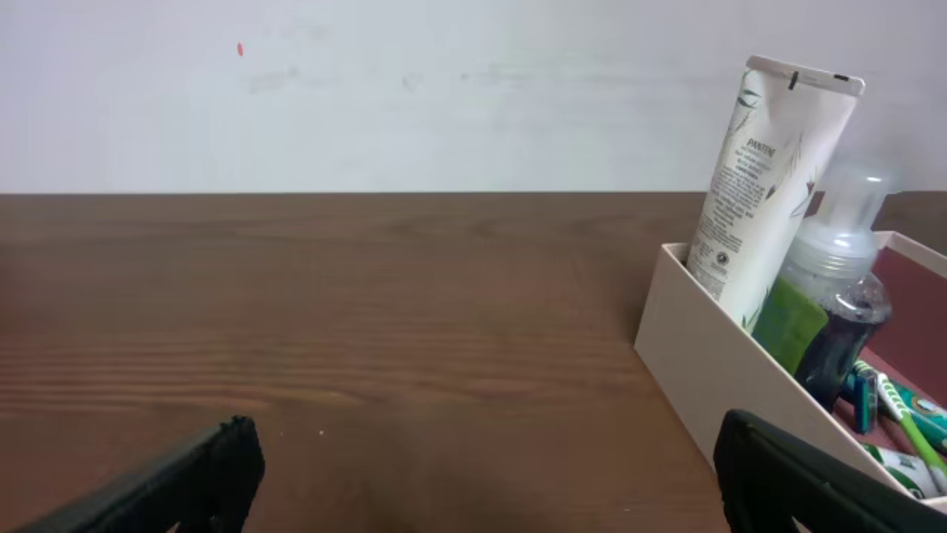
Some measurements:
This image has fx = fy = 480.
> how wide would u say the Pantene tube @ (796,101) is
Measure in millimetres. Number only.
54
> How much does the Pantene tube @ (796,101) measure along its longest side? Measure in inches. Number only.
5.0
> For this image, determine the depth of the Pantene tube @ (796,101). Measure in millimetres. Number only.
238
